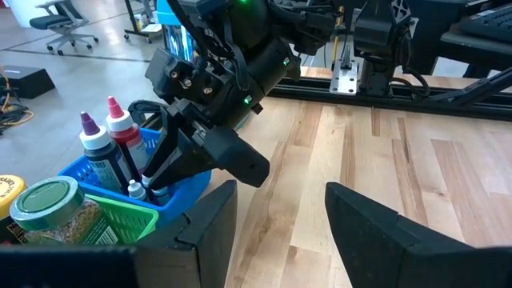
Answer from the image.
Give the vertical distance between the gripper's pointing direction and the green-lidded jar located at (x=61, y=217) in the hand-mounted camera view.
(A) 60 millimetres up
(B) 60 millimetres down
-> B
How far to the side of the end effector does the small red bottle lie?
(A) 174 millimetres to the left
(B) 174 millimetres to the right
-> A
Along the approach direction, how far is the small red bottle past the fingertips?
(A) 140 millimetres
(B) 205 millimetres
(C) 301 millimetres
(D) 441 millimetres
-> B
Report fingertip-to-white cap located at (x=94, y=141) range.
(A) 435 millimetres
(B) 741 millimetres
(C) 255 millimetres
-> C
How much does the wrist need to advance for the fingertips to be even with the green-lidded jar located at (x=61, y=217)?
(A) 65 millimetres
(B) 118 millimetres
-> A
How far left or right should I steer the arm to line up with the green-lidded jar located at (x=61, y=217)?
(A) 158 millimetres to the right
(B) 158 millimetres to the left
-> B
